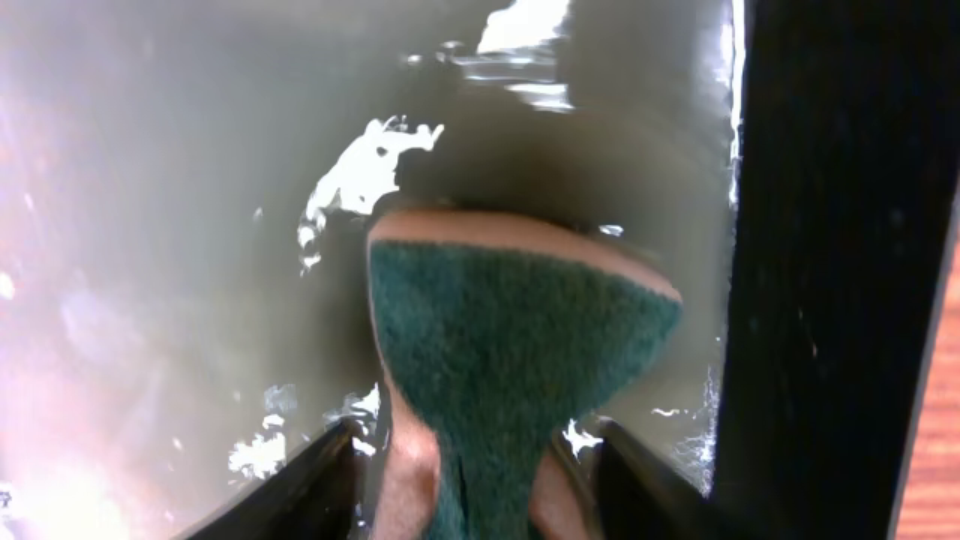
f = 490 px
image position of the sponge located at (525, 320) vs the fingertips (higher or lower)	higher
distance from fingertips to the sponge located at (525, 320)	3 cm
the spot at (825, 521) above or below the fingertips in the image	below
